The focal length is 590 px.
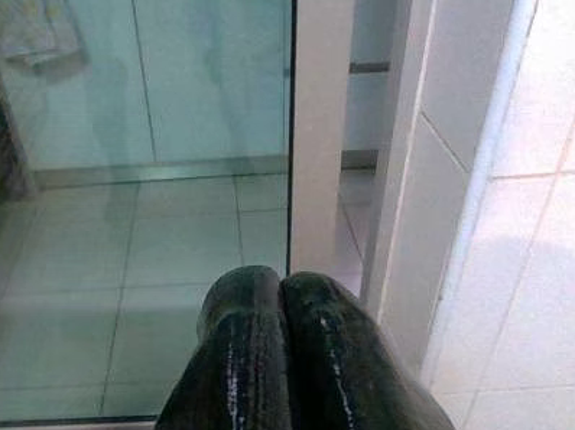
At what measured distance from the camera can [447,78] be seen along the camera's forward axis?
471mm

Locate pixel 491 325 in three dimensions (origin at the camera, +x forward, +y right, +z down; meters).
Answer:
(0.552, 0.187, 0.102)

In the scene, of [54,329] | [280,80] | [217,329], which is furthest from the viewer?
[54,329]

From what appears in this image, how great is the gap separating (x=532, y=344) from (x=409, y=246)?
15.0cm

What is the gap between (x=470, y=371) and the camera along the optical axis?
0.59 meters

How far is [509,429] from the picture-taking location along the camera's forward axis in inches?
26.06

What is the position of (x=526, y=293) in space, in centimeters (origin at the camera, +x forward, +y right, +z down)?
(53.1, 20.9, 7.0)

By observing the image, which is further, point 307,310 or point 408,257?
point 408,257

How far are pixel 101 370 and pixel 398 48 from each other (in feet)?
2.03

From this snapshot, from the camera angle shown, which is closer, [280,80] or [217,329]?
[217,329]

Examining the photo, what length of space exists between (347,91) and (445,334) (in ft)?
0.81

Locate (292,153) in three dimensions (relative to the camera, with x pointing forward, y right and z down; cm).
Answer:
(58.2, 0.4, -6.0)

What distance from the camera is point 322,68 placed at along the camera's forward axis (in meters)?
0.54

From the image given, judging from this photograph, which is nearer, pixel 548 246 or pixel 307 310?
pixel 307 310

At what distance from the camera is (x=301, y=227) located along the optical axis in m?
0.63

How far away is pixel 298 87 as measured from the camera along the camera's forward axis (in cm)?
53.8

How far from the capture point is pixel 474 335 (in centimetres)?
55.7

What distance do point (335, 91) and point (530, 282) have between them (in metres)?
0.24

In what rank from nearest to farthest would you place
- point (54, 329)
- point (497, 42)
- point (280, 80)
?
point (497, 42) → point (280, 80) → point (54, 329)

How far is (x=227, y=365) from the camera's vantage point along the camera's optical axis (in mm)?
61

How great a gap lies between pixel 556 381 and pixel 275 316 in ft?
2.07

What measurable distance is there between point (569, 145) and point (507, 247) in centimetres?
9.5

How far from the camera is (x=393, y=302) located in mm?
633
